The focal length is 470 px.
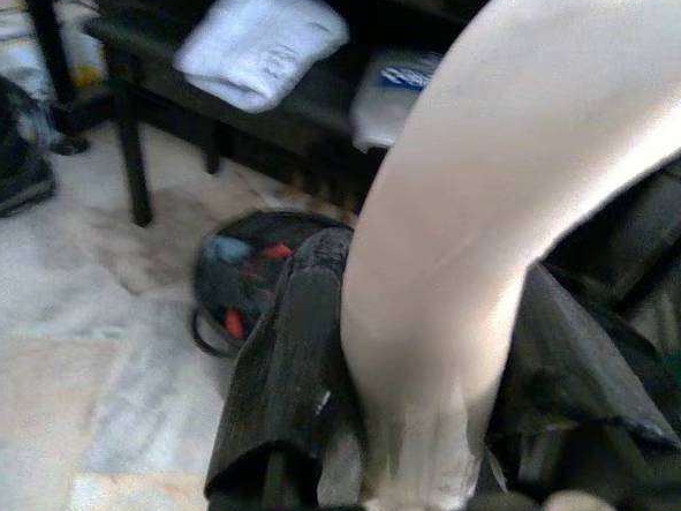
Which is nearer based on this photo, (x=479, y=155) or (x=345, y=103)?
(x=479, y=155)

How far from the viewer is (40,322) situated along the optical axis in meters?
0.855

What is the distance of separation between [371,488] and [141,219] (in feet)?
3.491

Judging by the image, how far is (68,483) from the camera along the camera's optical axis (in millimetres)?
689

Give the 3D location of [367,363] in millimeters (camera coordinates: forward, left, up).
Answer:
(63, -4, -15)

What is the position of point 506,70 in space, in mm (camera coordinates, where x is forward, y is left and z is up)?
(67, -24, 27)

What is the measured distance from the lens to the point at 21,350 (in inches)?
32.20

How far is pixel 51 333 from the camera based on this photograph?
843mm

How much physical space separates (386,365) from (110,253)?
104.1cm

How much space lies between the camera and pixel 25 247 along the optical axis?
95.4 centimetres

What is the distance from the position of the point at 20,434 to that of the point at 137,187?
481mm

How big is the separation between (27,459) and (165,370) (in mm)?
221

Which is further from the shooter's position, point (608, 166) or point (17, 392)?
point (17, 392)

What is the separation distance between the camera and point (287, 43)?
636mm

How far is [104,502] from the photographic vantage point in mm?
680

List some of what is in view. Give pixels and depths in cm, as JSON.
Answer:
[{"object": "dustpan handle", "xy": [486, 201], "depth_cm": 6.8}]

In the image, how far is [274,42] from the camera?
0.632 meters
